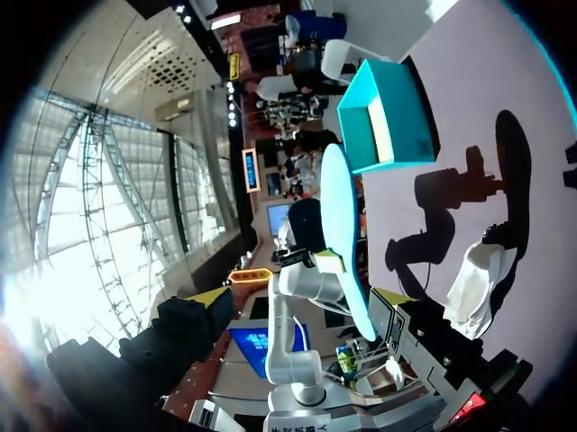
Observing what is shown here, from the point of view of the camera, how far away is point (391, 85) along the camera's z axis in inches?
13.71

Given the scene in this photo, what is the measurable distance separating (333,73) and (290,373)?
1724mm

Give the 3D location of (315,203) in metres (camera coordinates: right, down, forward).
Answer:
(0.023, -0.029, 0.309)

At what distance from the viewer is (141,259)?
334.5cm

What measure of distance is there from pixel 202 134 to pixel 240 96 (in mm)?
1829

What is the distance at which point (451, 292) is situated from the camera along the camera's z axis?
0.259 m

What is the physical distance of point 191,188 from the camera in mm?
5489

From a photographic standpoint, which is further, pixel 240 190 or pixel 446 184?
pixel 240 190

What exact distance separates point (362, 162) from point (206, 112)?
256.10 inches

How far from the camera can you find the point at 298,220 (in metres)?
0.308

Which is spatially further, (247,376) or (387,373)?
(247,376)

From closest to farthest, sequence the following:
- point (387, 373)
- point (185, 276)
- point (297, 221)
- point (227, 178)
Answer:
point (297, 221) < point (387, 373) < point (185, 276) < point (227, 178)

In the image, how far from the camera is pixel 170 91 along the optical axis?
12.238 feet

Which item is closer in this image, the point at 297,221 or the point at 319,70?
the point at 297,221

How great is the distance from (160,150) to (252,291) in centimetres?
513.3

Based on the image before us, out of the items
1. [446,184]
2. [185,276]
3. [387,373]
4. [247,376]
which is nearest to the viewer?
[446,184]

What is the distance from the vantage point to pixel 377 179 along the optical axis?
78.5 centimetres

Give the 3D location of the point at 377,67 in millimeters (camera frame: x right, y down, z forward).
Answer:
(195, -394, 338)

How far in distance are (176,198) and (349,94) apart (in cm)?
589.4

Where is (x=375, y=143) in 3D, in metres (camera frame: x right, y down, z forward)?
(0.312, -0.328, 0.708)

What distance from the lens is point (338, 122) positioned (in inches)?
132.68

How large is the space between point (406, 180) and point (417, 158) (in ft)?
0.604

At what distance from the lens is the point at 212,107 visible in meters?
5.093
